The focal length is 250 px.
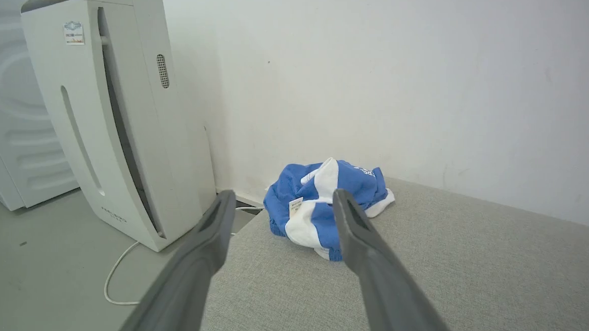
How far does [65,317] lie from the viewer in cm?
61.0

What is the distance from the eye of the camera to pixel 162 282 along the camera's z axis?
62 mm

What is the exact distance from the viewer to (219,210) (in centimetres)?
8.8

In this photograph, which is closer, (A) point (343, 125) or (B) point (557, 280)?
(B) point (557, 280)

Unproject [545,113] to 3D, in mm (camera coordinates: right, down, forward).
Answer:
(501, -104, 480)

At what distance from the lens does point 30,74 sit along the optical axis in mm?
872

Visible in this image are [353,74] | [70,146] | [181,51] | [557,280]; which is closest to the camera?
[557,280]

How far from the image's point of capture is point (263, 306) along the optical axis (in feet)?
0.889

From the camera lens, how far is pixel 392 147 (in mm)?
662

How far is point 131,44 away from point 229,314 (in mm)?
619

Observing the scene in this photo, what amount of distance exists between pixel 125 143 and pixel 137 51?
0.235m

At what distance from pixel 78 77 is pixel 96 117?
0.102 m

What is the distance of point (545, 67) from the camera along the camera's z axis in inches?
17.83

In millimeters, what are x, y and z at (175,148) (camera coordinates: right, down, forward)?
(-362, -52, 754)

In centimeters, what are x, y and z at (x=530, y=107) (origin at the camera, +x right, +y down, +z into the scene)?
(47.8, -11.8, 48.9)

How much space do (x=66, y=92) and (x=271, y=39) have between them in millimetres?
566

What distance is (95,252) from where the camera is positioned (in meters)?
0.805

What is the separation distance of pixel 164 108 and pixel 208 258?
0.725 m

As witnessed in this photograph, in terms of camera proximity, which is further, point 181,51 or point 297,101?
point 181,51

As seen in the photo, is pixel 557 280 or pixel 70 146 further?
pixel 70 146

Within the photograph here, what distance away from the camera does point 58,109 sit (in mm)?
677

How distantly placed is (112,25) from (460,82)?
2.512 feet

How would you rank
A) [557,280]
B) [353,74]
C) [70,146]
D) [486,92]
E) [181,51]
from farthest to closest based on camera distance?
[181,51], [70,146], [353,74], [486,92], [557,280]
